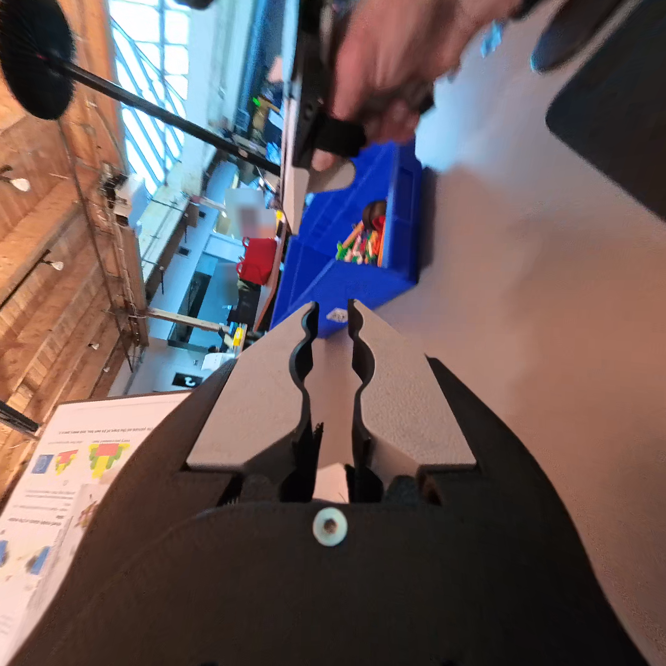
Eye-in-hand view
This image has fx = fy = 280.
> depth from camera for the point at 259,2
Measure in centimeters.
It's about 449.4 cm away.
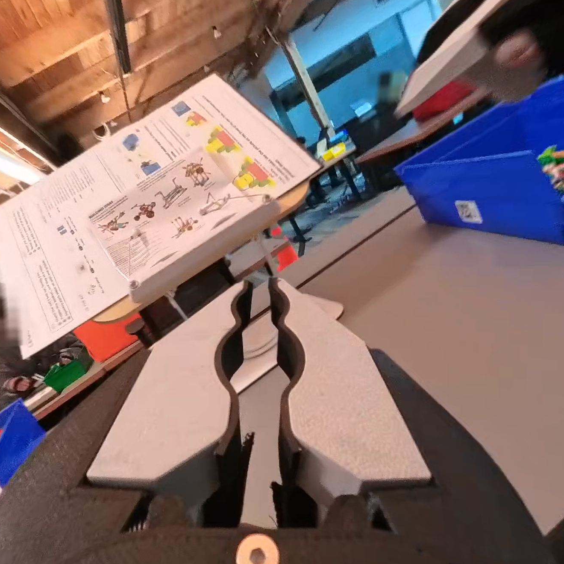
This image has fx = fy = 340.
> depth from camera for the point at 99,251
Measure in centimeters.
It's about 44.6 cm away.
